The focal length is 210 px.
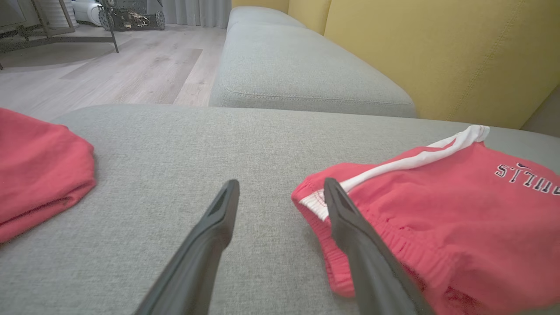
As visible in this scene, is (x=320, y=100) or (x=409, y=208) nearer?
(x=409, y=208)

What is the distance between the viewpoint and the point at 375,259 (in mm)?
65

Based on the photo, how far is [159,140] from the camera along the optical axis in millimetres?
243

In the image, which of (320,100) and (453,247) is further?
(320,100)

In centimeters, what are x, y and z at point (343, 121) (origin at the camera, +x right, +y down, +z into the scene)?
(10.0, -7.2, 33.7)

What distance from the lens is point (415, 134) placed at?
31.6 cm

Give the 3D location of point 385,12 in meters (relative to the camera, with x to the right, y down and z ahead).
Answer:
(0.395, -0.582, 0.779)

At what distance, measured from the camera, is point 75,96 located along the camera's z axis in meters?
1.054

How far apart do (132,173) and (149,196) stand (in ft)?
0.130

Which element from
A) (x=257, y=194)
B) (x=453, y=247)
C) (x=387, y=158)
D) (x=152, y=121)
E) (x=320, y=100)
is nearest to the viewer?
(x=453, y=247)

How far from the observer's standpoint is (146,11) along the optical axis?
8.010 ft

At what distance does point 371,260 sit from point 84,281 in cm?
16.6

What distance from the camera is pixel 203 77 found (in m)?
1.459

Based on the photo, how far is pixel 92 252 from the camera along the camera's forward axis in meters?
0.138

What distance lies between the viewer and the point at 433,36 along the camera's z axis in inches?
22.87

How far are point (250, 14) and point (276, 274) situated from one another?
6.405 ft

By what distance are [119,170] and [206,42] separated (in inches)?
101.26

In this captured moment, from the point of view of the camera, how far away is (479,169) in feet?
0.723

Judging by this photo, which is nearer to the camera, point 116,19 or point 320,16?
point 320,16

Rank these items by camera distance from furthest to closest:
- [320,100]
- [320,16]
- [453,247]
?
[320,16] > [320,100] > [453,247]

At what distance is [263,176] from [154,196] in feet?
0.314

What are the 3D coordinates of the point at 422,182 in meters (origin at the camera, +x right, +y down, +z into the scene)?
(0.118, 0.013, 0.174)

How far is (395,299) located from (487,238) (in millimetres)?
104
